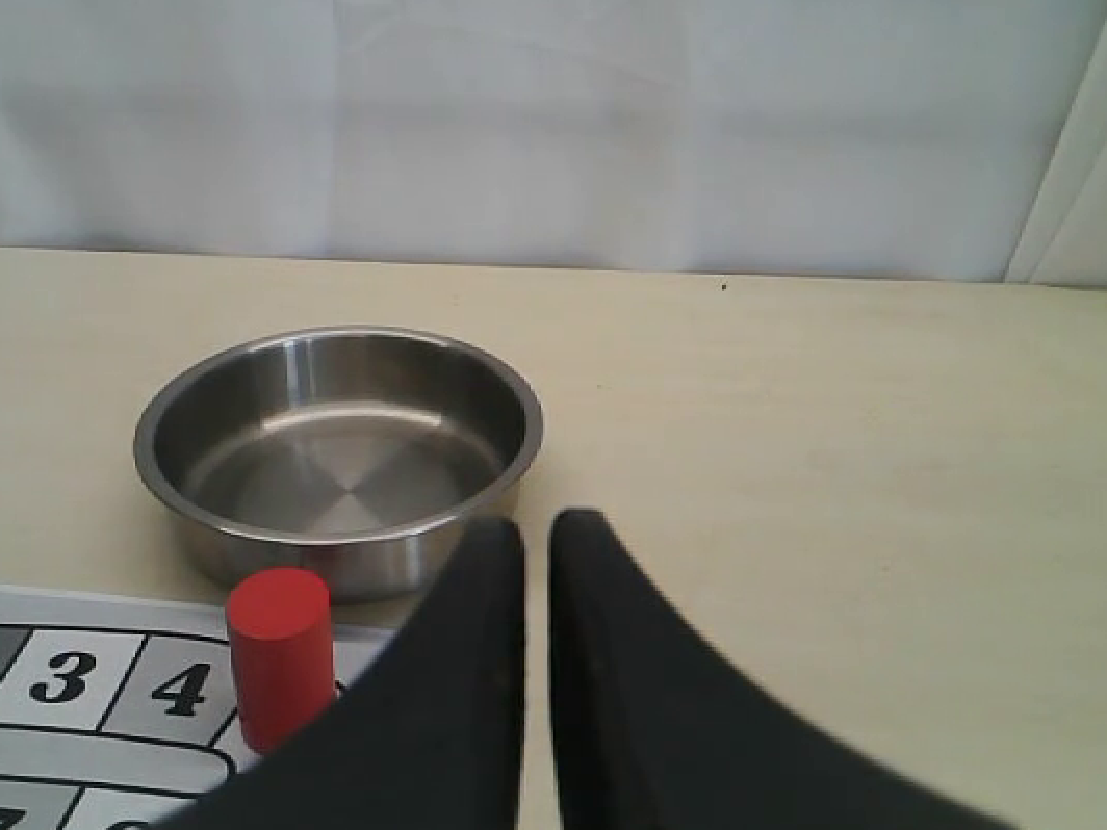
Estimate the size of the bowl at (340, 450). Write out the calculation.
Physical span ≈ 16.3 cm
Edge pixels: (136, 464), (529, 464)
Apparent span = 529 - 136 = 393 px
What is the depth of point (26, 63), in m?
0.664
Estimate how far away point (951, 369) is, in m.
0.607
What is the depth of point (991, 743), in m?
0.366
